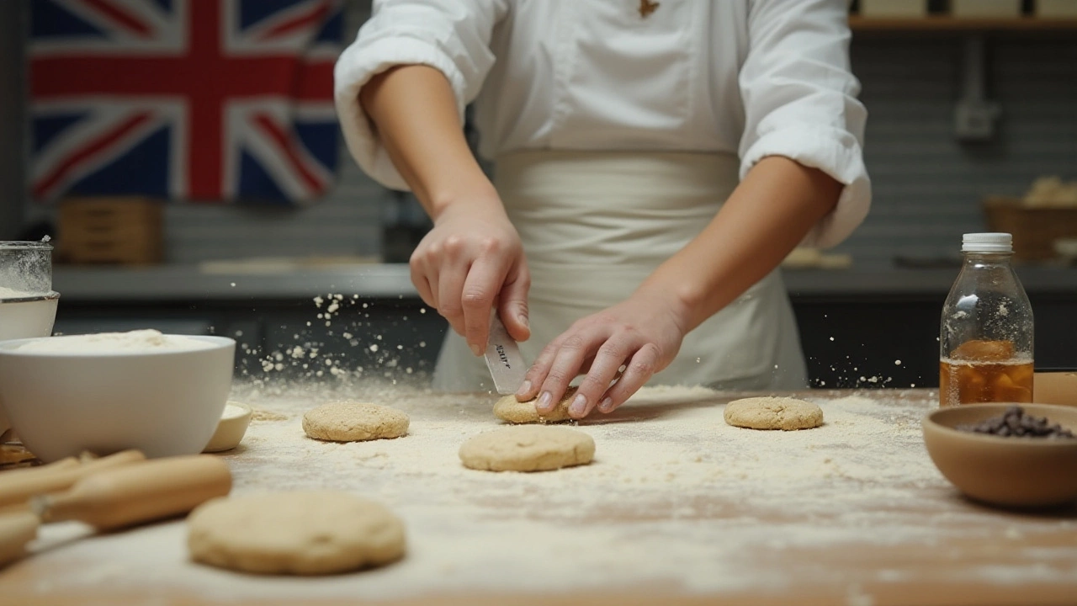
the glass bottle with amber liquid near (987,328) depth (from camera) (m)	1.22
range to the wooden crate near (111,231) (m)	2.72
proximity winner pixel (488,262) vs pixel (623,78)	pixel (488,262)
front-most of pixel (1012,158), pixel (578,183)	pixel (578,183)
